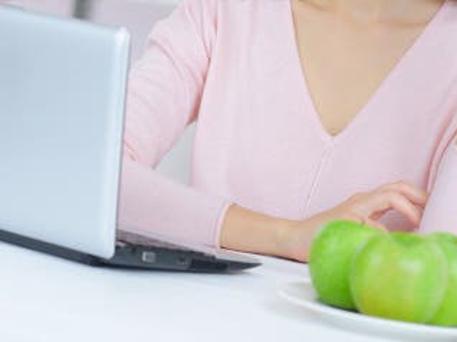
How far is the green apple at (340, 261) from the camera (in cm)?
215.5
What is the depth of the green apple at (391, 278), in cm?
210.3
